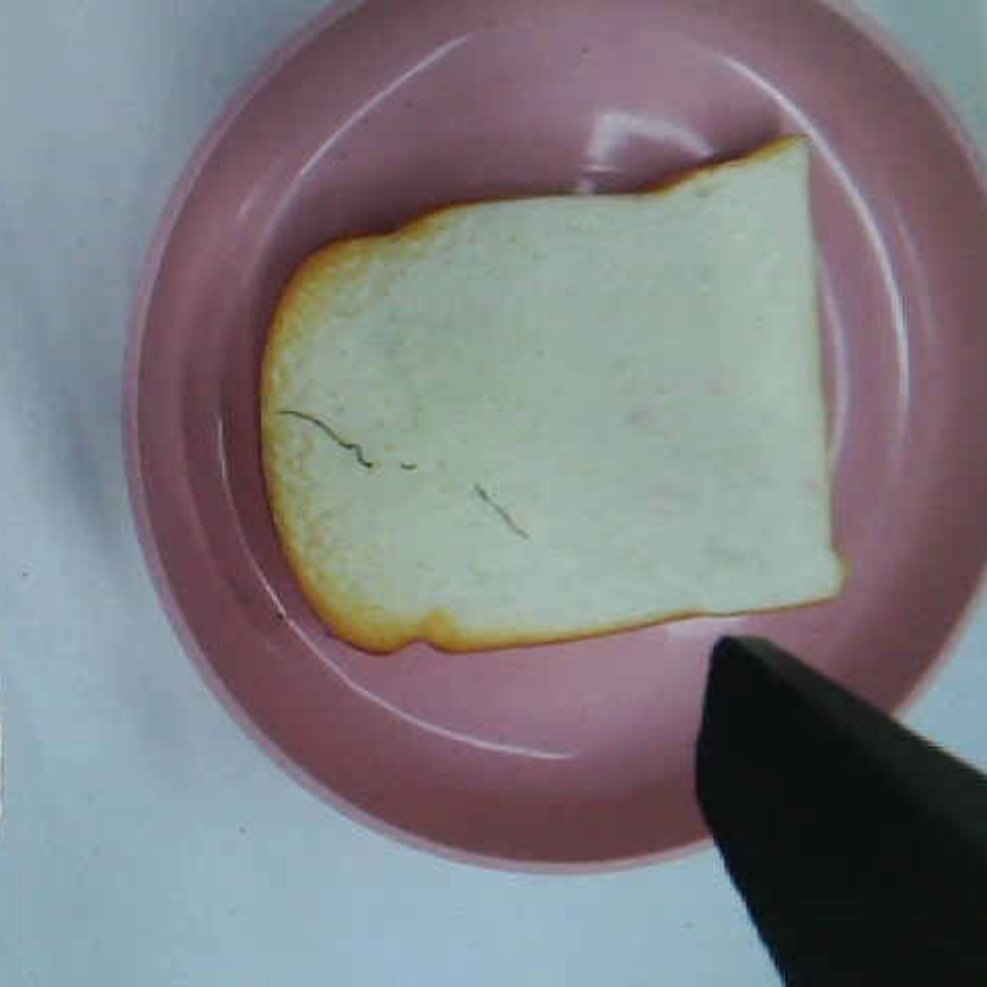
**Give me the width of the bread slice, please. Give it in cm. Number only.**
13.1

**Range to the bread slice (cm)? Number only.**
22.8

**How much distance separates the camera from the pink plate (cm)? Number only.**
25.8

